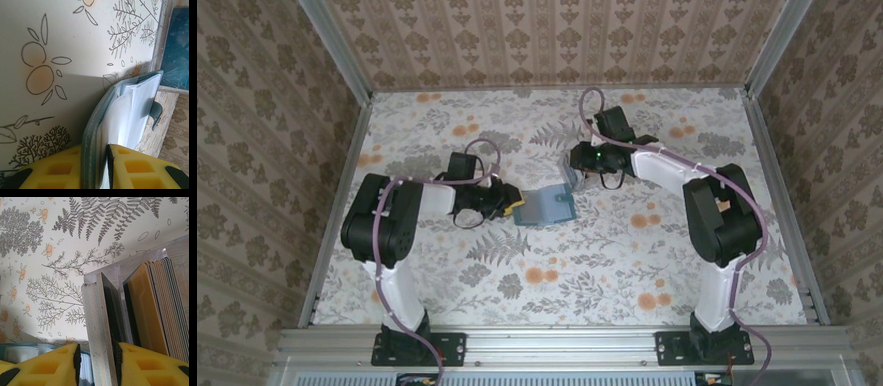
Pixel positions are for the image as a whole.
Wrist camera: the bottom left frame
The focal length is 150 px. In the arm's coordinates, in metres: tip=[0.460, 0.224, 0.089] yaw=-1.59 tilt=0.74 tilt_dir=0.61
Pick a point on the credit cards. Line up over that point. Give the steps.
Credit cards: pixel (99, 331)
Spot straight below the gripper: (102, 348)
Offset right in the image ≈ -0.002 m
Offset up in the image ≈ 0.011 m
Image right, in the arm's axes = (cos(yaw), sin(yaw)) = (cos(-1.59), sin(-1.59)) = (-0.019, -1.000)
Image up, in the arm's axes = (-sin(yaw), cos(yaw)) = (1.000, -0.019)
Move = offset right * image right + offset up * image up = -0.002 * (-0.019, -1.000) + 0.011 * (1.000, -0.019) = (0.011, 0.002) m
Target = tip + move = (0.460, 0.224) + (0.011, 0.002) = (0.471, 0.226) m
Length of the move = sqrt(0.011^2 + 0.002^2) = 0.011 m
Lined up before the move (within 0.02 m)? 0.011 < 0.02, so yes
